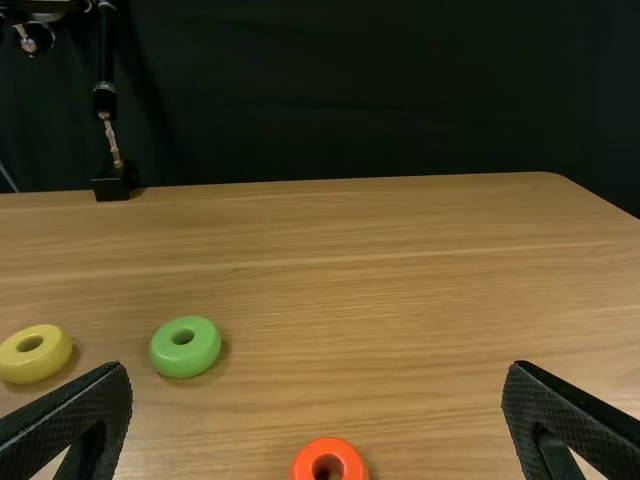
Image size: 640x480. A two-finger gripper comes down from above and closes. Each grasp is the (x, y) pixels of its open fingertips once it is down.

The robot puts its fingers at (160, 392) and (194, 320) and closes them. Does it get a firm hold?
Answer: Yes

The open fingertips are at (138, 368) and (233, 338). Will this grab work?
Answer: Yes

